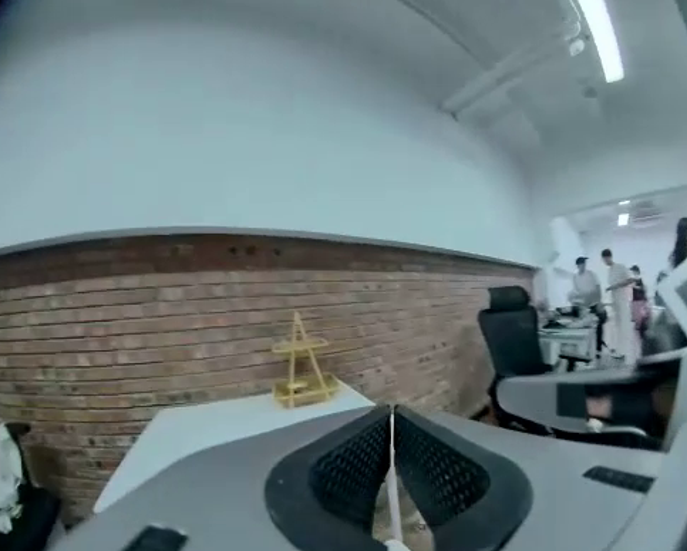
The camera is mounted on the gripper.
- camera proximity point (460, 409) vs point (206, 164): Point (206, 164)
- more distant: point (192, 359) or point (369, 153): Point (369, 153)
- which farther point (437, 316) or point (512, 194): Point (512, 194)
- point (401, 174) z-depth: 4.0 feet
